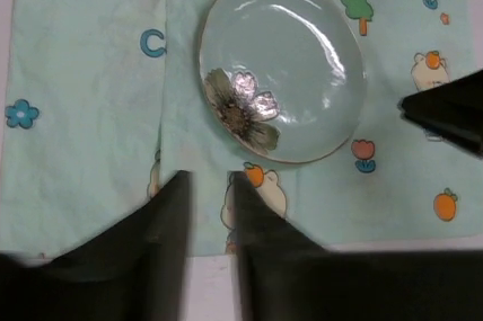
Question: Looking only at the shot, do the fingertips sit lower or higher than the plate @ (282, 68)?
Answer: Lower.

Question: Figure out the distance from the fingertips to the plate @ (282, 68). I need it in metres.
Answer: About 0.335 m.

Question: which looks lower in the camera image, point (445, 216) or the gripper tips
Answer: Point (445, 216).

